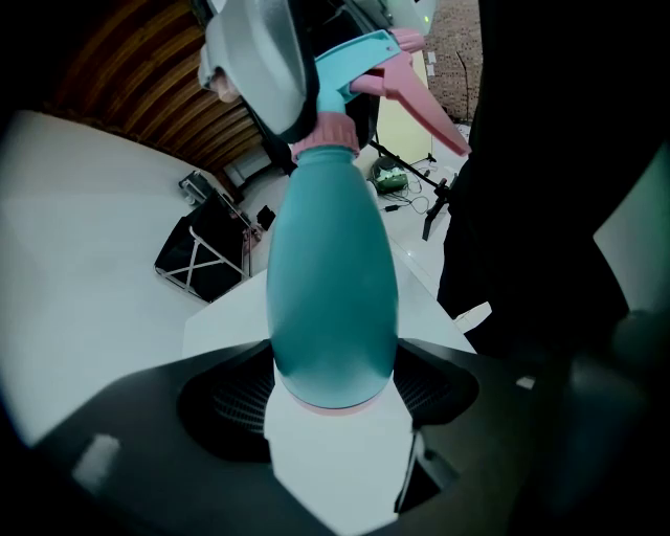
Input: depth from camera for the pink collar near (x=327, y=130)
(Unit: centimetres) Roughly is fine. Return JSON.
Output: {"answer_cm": 6}
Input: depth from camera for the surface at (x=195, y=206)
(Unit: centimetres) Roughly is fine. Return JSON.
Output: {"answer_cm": 147}
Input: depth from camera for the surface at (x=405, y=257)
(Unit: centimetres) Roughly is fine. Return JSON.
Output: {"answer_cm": 112}
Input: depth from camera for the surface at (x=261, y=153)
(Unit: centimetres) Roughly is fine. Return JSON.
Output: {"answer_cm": 316}
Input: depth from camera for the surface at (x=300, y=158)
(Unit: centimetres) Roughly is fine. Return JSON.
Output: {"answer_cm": 7}
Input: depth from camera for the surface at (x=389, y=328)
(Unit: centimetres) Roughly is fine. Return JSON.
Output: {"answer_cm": 6}
